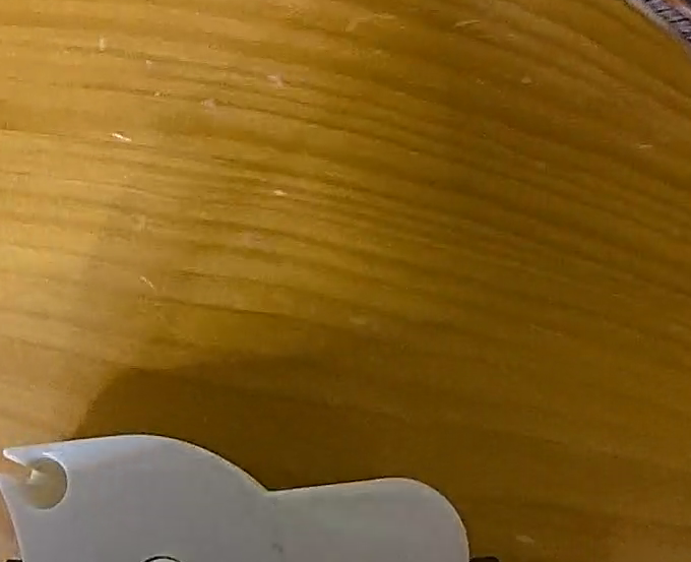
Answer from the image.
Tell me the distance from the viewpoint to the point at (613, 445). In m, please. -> 0.128 metres
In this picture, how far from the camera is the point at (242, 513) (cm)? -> 9.3 centimetres
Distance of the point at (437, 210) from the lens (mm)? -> 127 millimetres
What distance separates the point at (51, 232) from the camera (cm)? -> 11.3 centimetres
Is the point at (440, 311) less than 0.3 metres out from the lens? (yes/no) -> yes
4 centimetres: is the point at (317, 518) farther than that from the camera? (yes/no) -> yes
